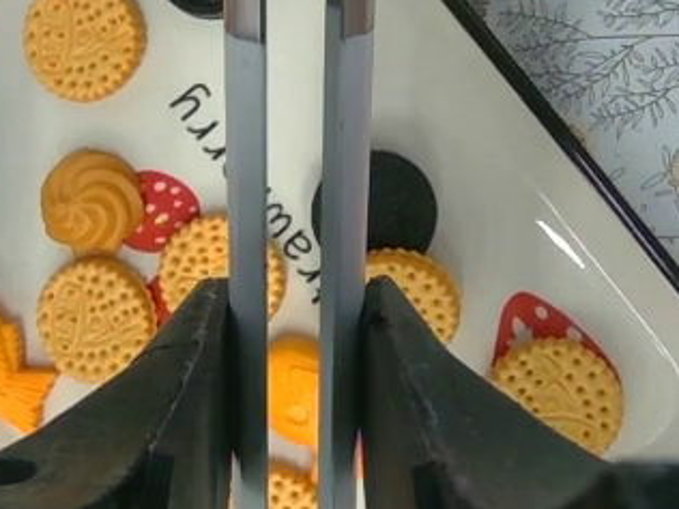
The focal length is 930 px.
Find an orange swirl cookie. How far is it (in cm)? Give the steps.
Pixel: (89, 190)
Edge pixels: (41, 201), (142, 201)
Size in pixels = 142 − 41 = 101 px
Actual size ≈ 3.9 cm
Distance from the camera = focal length × actual size / size in pixels = 930 × 3.9 / 101 = 35.9 cm
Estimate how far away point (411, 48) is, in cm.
34.4
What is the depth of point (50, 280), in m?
0.364
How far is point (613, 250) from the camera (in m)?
0.334
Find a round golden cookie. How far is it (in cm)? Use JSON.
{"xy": [82, 28], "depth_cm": 35.8}
